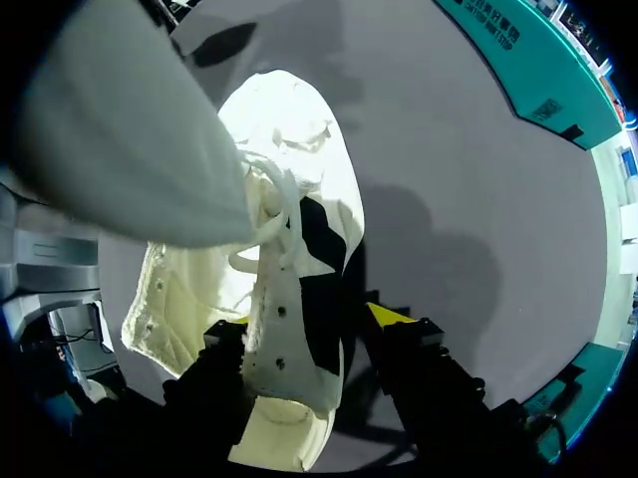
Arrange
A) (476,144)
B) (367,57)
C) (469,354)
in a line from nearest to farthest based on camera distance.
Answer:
(469,354) → (476,144) → (367,57)

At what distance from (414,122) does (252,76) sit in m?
0.183

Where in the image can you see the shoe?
[288,200]

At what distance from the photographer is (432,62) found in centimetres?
17.0

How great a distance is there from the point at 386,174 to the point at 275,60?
0.626 ft

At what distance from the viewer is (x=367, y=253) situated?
156 millimetres

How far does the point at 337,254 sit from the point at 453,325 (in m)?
0.120

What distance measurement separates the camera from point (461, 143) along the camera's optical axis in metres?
0.157

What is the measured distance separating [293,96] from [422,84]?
13.6cm

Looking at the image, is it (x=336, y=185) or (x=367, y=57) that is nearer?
(x=336, y=185)

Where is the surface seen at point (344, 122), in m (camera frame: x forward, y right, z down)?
(0.169, 0.018, -0.093)

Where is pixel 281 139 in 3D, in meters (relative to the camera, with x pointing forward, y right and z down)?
(0.142, -0.030, -0.065)

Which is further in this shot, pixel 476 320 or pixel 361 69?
pixel 361 69

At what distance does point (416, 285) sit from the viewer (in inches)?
5.89

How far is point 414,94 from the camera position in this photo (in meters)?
0.167

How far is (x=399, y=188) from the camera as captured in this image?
0.521 ft

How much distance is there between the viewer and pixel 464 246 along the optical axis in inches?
5.85

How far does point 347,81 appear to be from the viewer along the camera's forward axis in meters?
0.174
